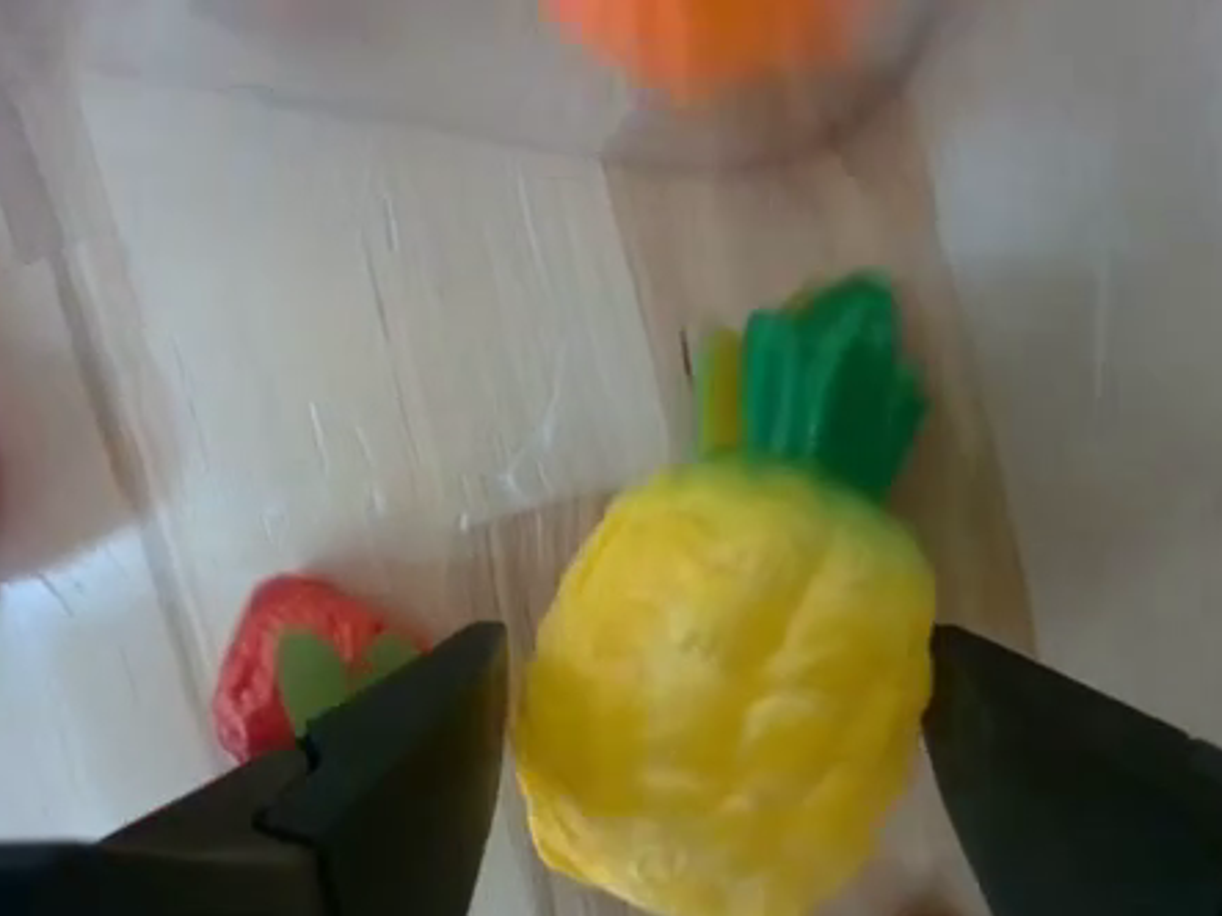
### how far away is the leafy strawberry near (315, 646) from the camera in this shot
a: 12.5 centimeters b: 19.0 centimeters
a: 12.5 centimeters

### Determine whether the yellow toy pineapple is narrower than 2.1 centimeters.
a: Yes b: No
b: No

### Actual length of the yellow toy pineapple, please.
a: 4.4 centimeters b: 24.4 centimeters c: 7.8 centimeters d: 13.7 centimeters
c: 7.8 centimeters

